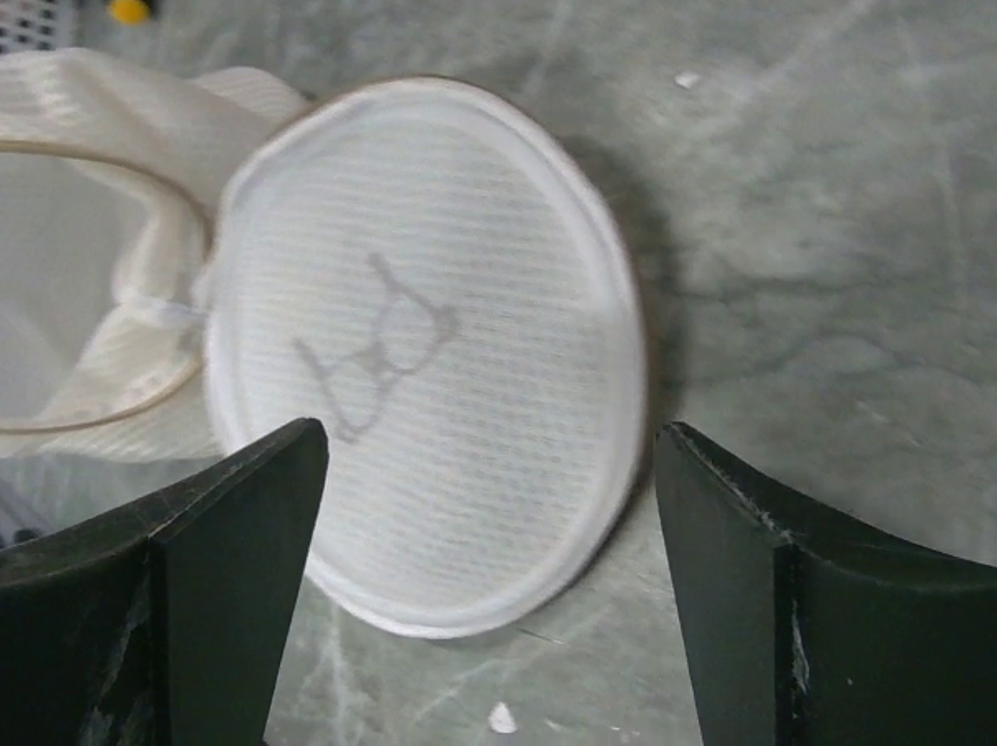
Prompt: To grab the round lid, do I steer left or right?
Response: Left.

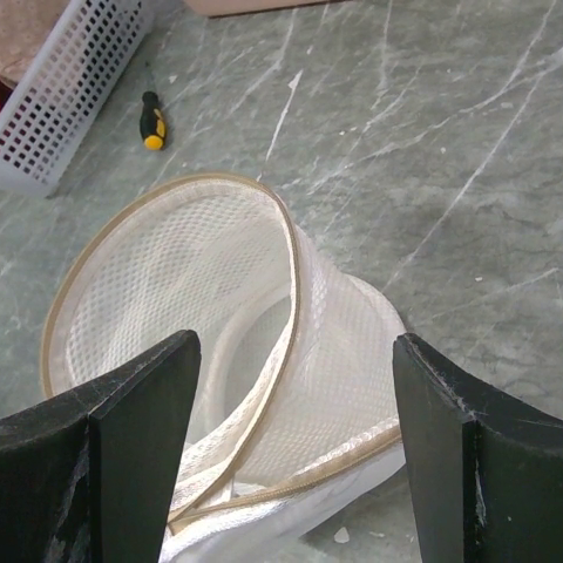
Prompt: To grab the laundry bag @ (201, 263), do I steer left or right?
Response: Left.

